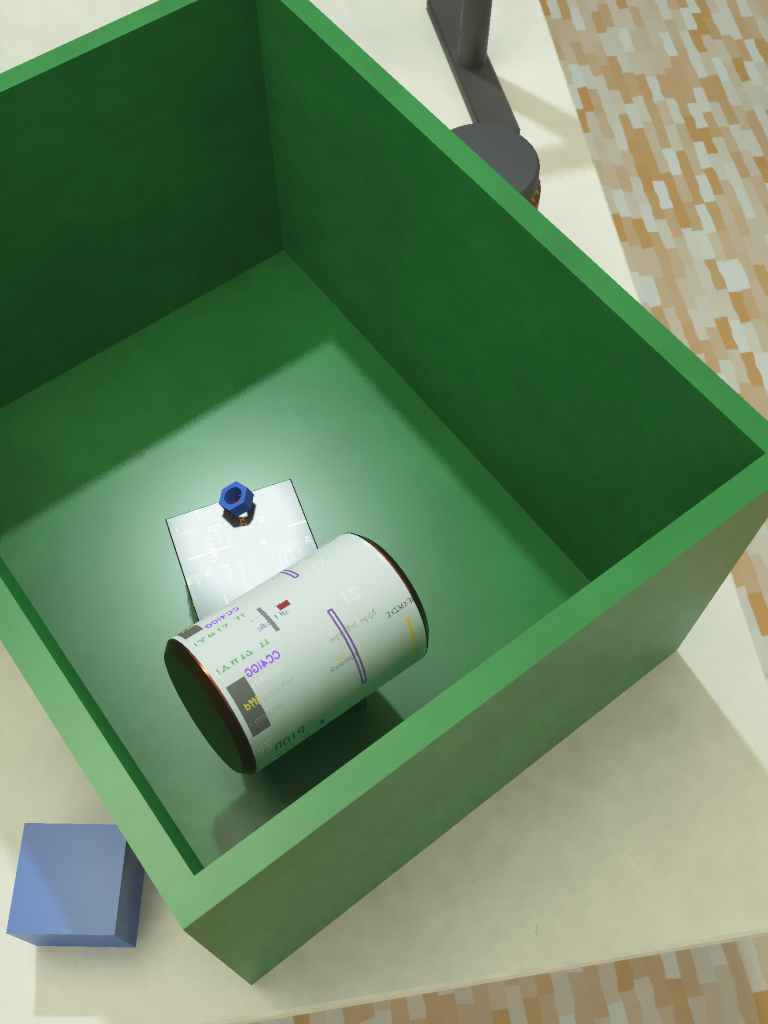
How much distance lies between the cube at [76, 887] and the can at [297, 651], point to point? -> 16.5 cm.
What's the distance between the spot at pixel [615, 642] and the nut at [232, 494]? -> 23.4 cm.
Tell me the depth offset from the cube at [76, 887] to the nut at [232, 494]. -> 7.9 cm.
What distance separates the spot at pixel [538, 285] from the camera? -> 51.6 cm.
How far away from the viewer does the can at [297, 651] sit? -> 48.7 cm.
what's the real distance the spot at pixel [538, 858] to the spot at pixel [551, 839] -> 1.3 cm.
